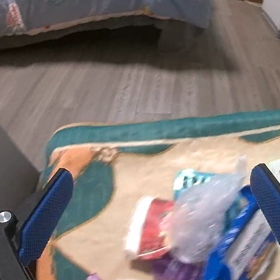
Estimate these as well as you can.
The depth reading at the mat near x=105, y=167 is 343 mm.
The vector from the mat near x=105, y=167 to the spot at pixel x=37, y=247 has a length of 268 mm.
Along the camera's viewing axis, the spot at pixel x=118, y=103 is 765 mm out.
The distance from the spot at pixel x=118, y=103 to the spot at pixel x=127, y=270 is 595 mm.
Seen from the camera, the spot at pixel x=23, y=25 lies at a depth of 882 mm.
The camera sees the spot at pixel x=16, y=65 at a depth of 1023 mm.
